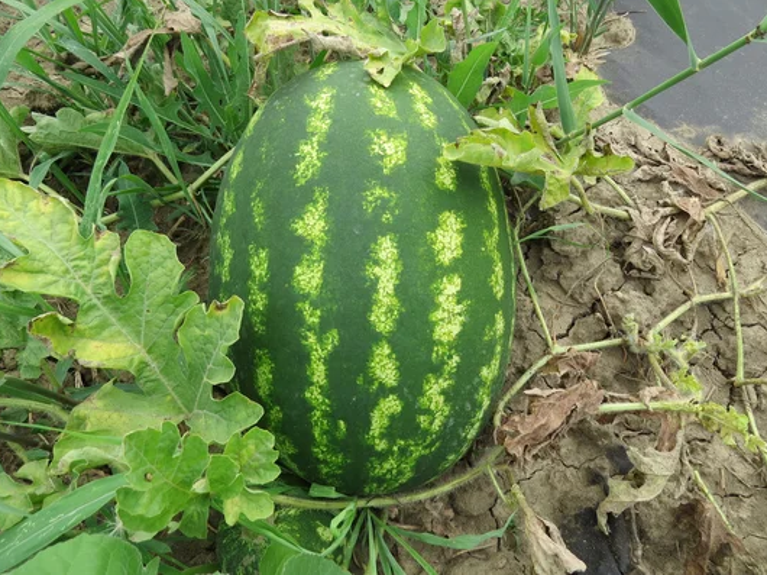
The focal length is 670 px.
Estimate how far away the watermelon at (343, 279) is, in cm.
47.5
